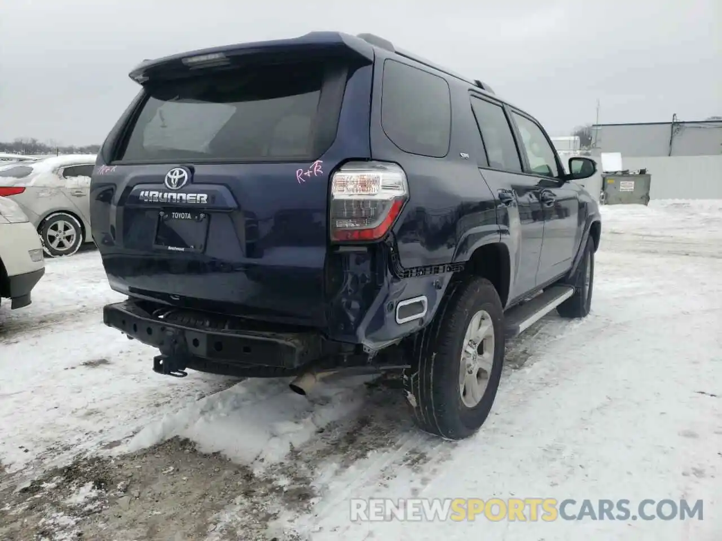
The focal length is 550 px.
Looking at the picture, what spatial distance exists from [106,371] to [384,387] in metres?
2.09

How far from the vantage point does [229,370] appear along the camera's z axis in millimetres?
2635

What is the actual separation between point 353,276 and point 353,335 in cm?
25

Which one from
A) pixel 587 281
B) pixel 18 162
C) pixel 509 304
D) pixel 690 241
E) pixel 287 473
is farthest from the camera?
pixel 690 241

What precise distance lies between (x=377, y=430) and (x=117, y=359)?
234 centimetres

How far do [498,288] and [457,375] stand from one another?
2.74 ft

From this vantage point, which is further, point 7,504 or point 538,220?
point 538,220

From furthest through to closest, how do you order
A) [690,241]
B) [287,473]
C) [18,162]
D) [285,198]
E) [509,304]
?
1. [690,241]
2. [18,162]
3. [509,304]
4. [287,473]
5. [285,198]

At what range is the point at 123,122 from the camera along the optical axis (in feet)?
10.2

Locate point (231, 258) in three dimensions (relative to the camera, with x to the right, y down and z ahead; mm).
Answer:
(-573, -54, 2422)

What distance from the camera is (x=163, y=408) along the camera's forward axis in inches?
137

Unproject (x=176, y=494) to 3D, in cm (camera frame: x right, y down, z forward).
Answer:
(-86, 105, 256)

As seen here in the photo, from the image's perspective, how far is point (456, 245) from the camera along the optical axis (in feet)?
8.85

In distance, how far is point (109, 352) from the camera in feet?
14.7

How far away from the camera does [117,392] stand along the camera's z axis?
12.2ft

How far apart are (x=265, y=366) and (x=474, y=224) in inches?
50.6

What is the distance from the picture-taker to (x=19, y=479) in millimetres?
2691

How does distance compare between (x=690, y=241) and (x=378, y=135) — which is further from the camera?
(x=690, y=241)

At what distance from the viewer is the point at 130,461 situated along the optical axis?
285cm

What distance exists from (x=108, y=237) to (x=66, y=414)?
128 centimetres

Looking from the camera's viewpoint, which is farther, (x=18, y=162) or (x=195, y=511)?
(x=18, y=162)

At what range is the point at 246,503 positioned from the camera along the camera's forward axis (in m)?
2.49

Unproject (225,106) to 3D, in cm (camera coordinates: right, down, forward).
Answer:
(-66, -80, 266)
